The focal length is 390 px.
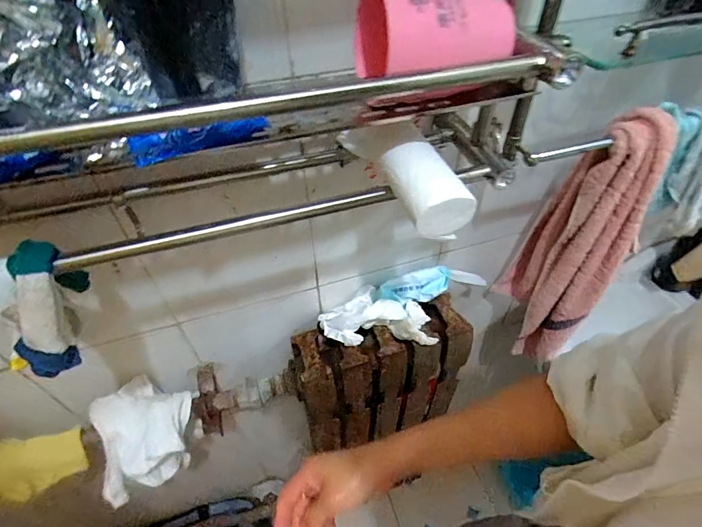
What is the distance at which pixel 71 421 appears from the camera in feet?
1.953

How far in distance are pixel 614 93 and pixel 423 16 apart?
392 millimetres

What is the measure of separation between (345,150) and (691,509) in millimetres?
351

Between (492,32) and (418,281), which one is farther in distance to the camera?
(418,281)

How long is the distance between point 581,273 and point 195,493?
41.37 inches

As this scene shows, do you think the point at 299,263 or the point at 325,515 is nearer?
the point at 325,515

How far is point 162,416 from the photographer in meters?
0.525

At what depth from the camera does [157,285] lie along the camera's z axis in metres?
0.486

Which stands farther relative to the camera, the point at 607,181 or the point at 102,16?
the point at 607,181

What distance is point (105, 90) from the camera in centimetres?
27.7

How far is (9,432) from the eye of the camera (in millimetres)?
552

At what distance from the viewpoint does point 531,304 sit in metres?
0.616

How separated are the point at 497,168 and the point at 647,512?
0.277m

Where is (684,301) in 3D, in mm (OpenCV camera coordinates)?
(673, 77, 787)

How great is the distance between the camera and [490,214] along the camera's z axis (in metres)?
0.608

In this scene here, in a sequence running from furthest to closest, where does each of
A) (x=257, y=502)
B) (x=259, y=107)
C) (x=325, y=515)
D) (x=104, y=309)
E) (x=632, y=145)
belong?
1. (x=257, y=502)
2. (x=104, y=309)
3. (x=632, y=145)
4. (x=325, y=515)
5. (x=259, y=107)

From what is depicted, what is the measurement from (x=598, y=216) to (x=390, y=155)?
31.8cm

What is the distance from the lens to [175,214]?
1.533ft

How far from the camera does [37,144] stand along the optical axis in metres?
0.212

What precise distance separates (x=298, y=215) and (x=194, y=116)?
126mm

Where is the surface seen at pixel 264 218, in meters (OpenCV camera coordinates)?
(-0.072, -0.038, 0.328)

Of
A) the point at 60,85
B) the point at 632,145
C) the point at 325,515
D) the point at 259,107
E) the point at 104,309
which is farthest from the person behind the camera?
the point at 104,309

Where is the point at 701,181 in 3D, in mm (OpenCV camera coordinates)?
(432, -101, 480)
